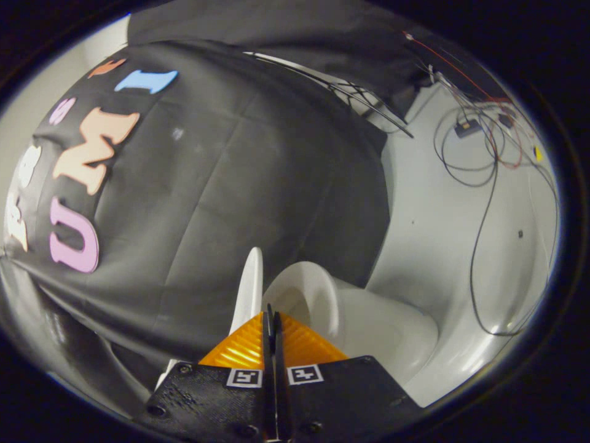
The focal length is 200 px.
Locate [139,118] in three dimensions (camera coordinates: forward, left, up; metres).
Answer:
(0.406, 0.492, 0.402)

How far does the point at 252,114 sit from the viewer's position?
50.0cm

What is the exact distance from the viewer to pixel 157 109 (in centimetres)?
42.2

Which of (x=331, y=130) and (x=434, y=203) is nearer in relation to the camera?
(x=434, y=203)

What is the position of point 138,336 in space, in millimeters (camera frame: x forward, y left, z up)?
(425, 561, -496)

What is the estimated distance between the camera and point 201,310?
496 mm

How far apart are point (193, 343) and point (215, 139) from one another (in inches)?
29.81

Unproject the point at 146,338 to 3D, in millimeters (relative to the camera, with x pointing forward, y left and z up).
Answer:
(434, 524, -496)

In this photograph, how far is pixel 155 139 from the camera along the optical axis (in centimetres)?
43.4

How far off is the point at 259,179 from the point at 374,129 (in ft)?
2.03

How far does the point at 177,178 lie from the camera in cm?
46.0

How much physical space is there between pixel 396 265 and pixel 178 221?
0.63 metres

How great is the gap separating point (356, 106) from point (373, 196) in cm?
75.9

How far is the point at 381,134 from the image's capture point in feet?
2.51

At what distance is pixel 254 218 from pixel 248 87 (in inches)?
19.73

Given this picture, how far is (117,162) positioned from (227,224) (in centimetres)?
44.6

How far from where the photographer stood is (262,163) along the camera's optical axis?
20.12 inches

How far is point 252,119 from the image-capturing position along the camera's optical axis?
0.50m

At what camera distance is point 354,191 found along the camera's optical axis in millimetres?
595

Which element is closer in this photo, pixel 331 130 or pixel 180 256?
pixel 180 256
